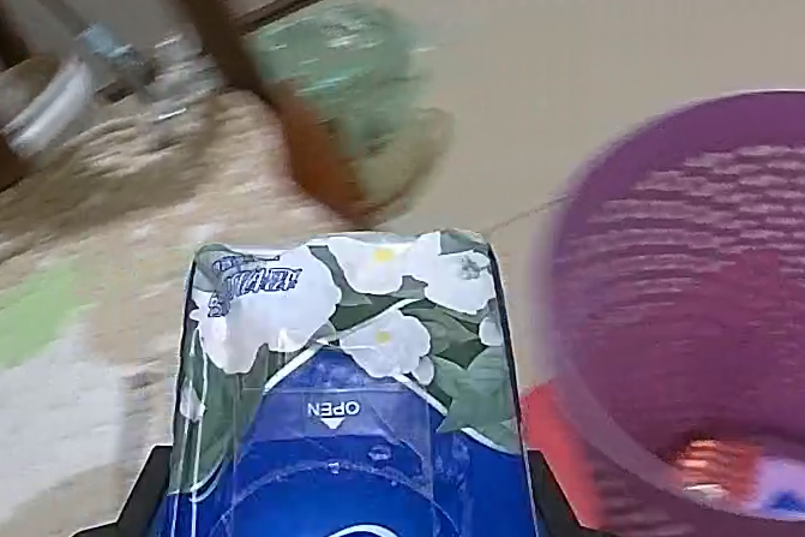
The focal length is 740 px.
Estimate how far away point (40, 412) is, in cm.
30.2
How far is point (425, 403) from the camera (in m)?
0.097
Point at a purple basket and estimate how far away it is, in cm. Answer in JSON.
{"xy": [792, 270], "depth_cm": 33.6}
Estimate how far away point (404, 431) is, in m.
0.095
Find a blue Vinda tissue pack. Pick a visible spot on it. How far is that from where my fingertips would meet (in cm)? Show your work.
Where the fingertips would meet: pixel (346, 475), depth ≈ 12.9 cm
Blue Vinda tissue pack: pixel (353, 520), depth ≈ 9.0 cm
Ahead = object depth - fingertip depth = 9.0 - 12.9 = -3.9 cm
Right of the fingertips ≈ 0.1 cm
Down from the fingertips ≈ -0.5 cm
Straight-line distance = √(ahead² + right² + down²) = √((-3.9)² + 0.1² + (-0.5)²) = 3.9 cm
